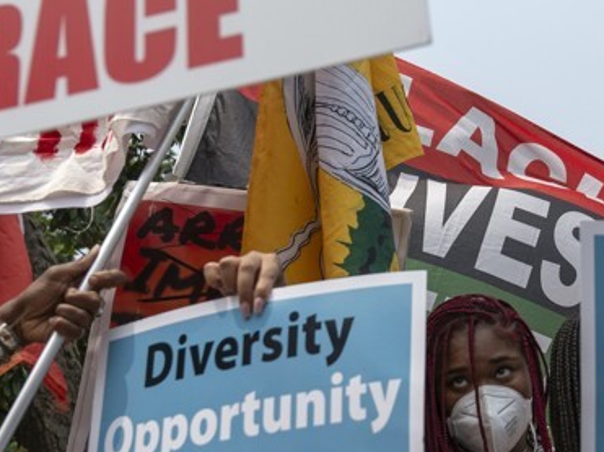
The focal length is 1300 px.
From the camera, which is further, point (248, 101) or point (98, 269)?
point (248, 101)

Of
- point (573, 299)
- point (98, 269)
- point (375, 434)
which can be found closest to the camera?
point (375, 434)

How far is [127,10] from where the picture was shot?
1.85 metres

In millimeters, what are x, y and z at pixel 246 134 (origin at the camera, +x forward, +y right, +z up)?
(4225, -171, 294)

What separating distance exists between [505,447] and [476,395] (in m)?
0.13

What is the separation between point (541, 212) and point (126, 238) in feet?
5.00

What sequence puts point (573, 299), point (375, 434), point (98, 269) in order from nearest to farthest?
point (375, 434)
point (98, 269)
point (573, 299)

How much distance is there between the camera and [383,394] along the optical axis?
2468 millimetres

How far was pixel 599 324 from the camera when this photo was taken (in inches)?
89.6

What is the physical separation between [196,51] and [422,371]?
0.92 metres

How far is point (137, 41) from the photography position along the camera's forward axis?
5.97ft

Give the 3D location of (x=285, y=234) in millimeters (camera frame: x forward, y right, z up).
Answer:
(3315, -37, -22)

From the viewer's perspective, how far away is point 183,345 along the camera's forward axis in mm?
2764

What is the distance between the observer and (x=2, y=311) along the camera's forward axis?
9.82 ft

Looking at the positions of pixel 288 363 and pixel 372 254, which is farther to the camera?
pixel 372 254

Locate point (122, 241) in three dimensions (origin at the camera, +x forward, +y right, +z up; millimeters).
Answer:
(3411, -445, -38)

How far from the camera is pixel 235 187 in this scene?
13.4 ft

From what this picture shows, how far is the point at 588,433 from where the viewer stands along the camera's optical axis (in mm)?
2189

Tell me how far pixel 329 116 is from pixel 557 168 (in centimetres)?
219

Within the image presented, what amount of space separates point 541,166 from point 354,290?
2843 mm

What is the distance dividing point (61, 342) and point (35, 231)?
12.7 feet

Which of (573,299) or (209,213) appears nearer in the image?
(209,213)

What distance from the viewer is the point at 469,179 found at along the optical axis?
16.9 ft
